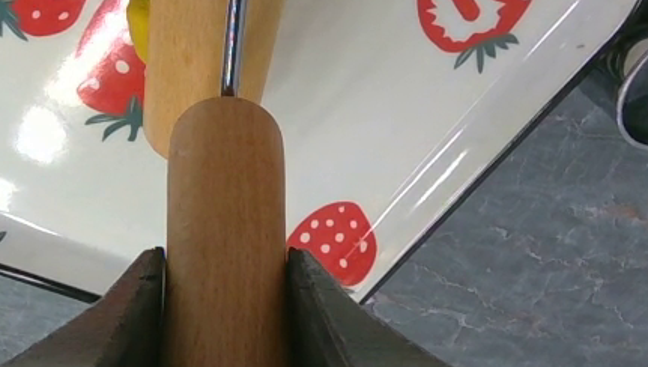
- Estimate the camera's range to pixel (320, 0).
(a) 9.9 in
(b) 39.2 in
(c) 19.7 in
(d) 78.0 in
- a
- how far away is pixel (86, 176) from pixel (251, 197)
(a) 6.3 in
(b) 10.2 in
- a
- How far away does pixel (251, 197) sit from the point where this was shot?
(a) 5.5 in
(b) 3.2 in
- a
- which one closer to camera, pixel (293, 157) or pixel (644, 272)?
(a) pixel (644, 272)
(b) pixel (293, 157)
- b
- Between pixel (86, 176) and pixel (612, 334), what's closest to the camera?
(a) pixel (86, 176)
(b) pixel (612, 334)
- a
- How far away does pixel (624, 66) sit from the point where this was shot?
(a) 22.9 in
(b) 11.2 in
- b
- How far is pixel (624, 66) away from pixel (644, 272)?
(a) 4.3 in
(b) 6.6 in
(c) 10.3 in
- b
